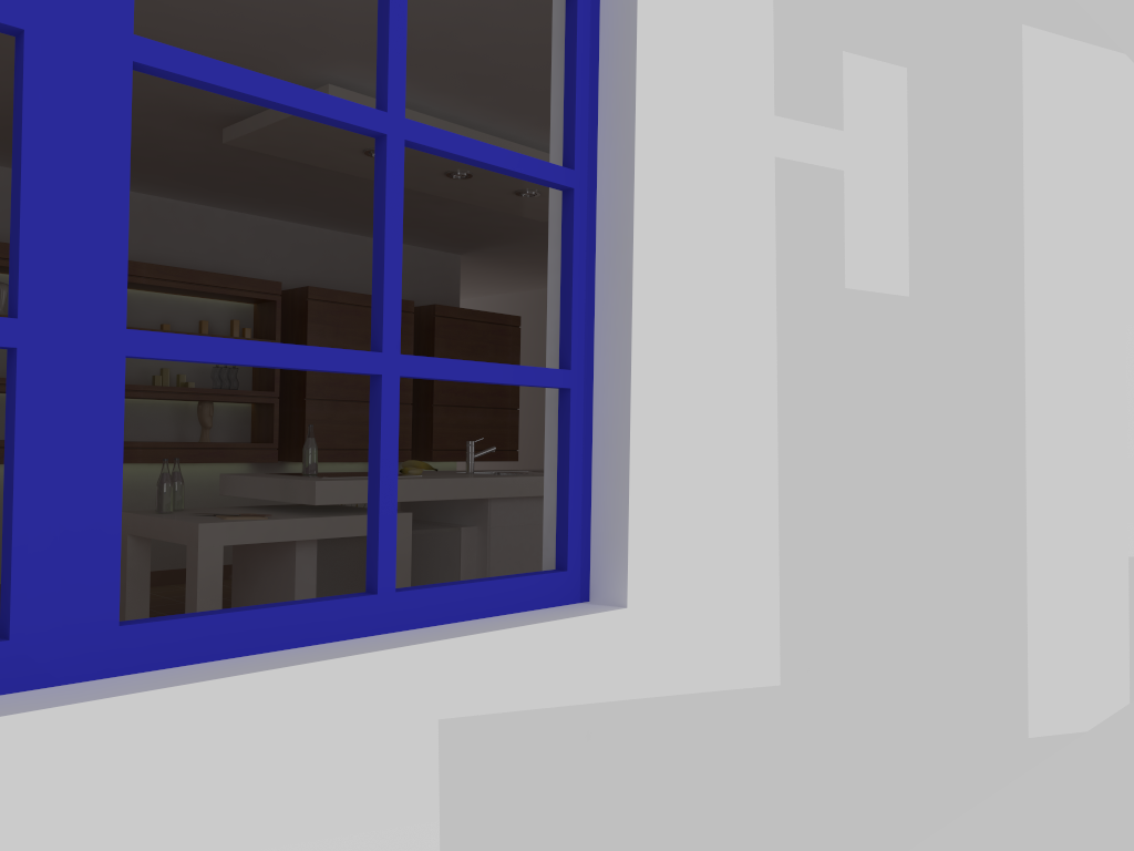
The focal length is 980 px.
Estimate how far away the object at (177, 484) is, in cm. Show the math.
Opposite edges: (177, 459), (178, 511)
Real span ~ 22.7 cm
Span in the image = sqrt((178 - 177)**2 + (511 - 459)**2) = 52 px
Distance = focal length * real span / span in the image = 980 * 22.7 / 52 = 427.8 cm
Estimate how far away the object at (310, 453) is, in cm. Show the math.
Opposite edges: (310, 425), (310, 475)
Real span ~ 22.9 cm
Span in the image = 475 - 425 = 50 px
Distance = focal length * real span / span in the image = 980 * 22.9 / 50 = 448.8 cm
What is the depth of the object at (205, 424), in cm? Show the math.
Opposite edges: (205, 401), (204, 442)
Real span ~ 26.6 cm
Span in the image = sqrt((205 - 204)**2 + (442 - 401)**2) = 41 px
Distance = focal length * real span / span in the image = 980 * 26.6 / 41 = 635.8 cm
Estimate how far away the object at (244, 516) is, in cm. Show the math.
Opposite edges: (212, 516), (269, 516)
Real span ~ 23.7 cm
Span in the image = 269 - 212 = 57 px
Distance = focal length * real span / span in the image = 980 * 23.7 / 57 = 407.5 cm
